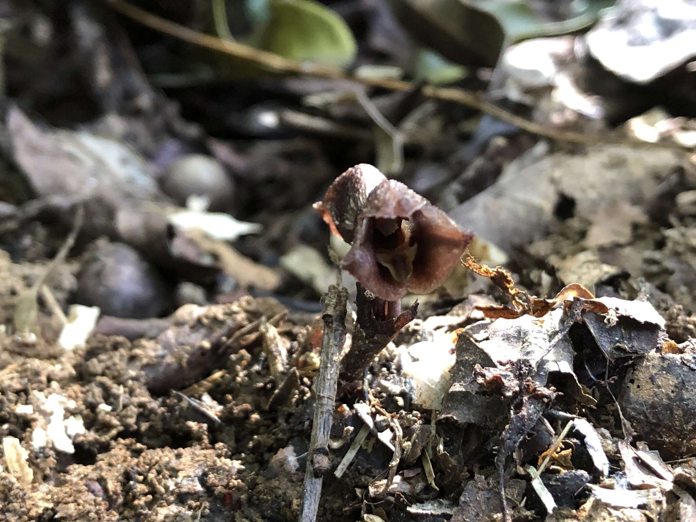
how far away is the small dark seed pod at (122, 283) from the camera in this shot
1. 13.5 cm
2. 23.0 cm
1
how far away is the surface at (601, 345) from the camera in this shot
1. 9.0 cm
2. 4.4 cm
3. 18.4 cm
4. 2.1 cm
1
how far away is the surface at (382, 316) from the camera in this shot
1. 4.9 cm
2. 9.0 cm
2
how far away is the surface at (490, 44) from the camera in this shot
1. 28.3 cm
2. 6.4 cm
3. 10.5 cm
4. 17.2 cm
4
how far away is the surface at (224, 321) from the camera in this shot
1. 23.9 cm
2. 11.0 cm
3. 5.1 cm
2
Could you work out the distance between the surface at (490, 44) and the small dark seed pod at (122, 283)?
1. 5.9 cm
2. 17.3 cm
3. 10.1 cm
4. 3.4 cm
3
